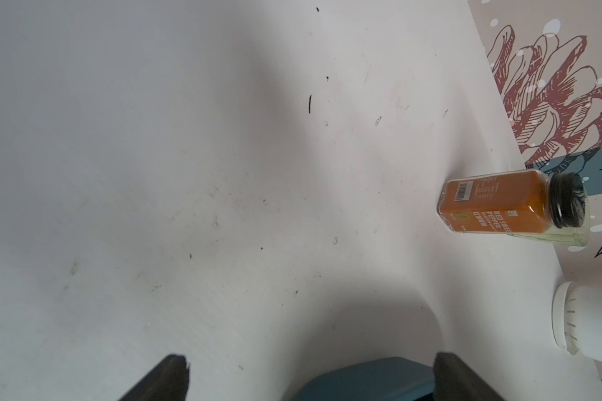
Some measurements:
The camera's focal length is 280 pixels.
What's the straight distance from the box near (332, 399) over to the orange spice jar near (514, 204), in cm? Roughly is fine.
21 centimetres.

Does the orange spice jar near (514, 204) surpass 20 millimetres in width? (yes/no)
Yes.

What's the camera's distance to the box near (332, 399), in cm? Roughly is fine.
16 centimetres.

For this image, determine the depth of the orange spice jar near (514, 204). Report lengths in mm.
241 millimetres.

